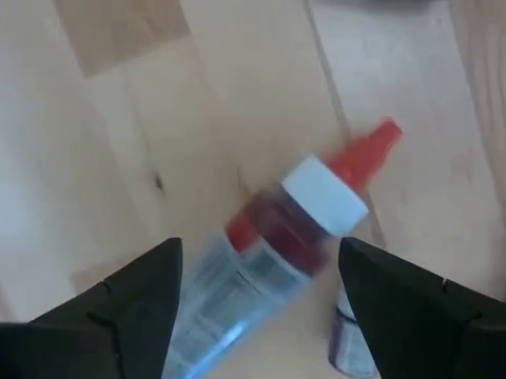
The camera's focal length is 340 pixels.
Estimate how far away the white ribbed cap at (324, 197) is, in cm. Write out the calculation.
Real size ≈ 1.4 cm
Edge pixels: (308, 214), (341, 181)
Size in the image = sqrt((341 - 308)^2 + (214 - 181)^2) = 47 px
Distance = focal length * real size / size in the image = 340 * 1.4 / 47 = 10.1 cm
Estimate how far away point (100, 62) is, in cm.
13.4
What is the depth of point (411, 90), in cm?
12.4
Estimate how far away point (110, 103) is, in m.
0.137
